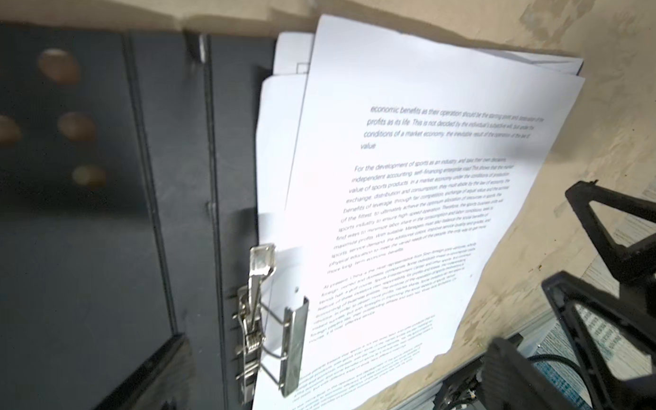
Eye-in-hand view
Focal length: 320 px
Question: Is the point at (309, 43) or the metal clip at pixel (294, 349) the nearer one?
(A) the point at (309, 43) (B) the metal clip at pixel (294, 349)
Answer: A

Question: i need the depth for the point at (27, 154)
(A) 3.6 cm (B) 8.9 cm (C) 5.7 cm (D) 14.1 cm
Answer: B

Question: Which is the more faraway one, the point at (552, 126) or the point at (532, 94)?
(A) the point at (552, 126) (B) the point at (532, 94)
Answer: A

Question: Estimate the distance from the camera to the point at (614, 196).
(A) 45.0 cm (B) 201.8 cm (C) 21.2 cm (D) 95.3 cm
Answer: C

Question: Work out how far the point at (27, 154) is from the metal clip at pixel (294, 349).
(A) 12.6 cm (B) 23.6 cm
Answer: A

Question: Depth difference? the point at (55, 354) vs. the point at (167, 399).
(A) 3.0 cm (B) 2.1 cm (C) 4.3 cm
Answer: C

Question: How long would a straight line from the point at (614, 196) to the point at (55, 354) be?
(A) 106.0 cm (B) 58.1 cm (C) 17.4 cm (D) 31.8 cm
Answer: D

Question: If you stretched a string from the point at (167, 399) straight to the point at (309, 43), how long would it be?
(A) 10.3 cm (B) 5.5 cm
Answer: A

